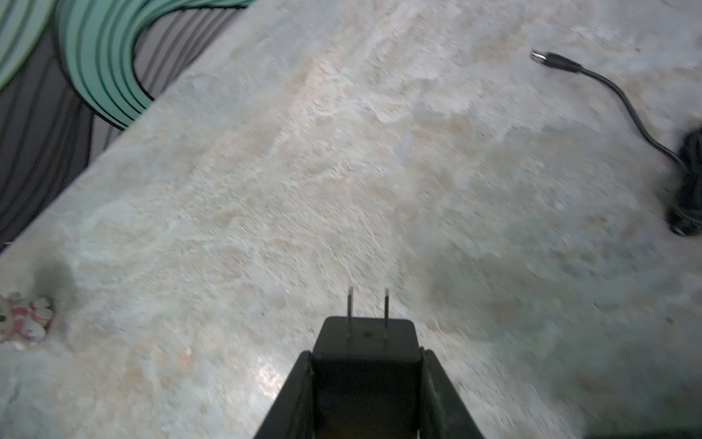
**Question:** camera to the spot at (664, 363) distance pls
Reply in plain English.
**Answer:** Approximately 14.9cm.

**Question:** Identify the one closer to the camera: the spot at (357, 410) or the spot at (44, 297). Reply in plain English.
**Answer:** Going with the spot at (357, 410).

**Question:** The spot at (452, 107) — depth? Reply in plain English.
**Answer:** Around 20.9cm.

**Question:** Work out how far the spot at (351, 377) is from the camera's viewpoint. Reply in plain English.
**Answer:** Somewhere near 8.3cm.

